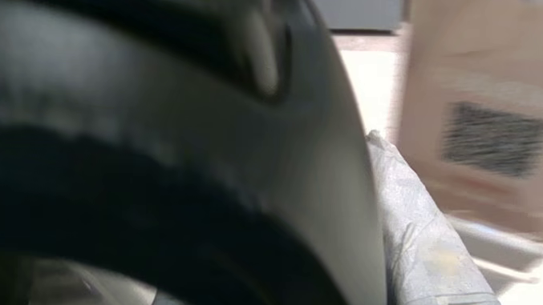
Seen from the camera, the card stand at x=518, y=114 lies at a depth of 23.9 centimeters.
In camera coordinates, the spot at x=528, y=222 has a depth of 26.3 centimeters.
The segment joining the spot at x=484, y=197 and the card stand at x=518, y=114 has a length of 5.0 centimeters.
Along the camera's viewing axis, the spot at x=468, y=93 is 24.8 centimeters out.
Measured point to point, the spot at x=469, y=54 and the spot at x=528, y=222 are 9.3 centimeters apart.
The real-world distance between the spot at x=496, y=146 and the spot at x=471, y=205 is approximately 3.9 centimeters.
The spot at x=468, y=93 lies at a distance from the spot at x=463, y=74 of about 0.9 centimeters.
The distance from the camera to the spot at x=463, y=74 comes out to 24.6 centimeters.
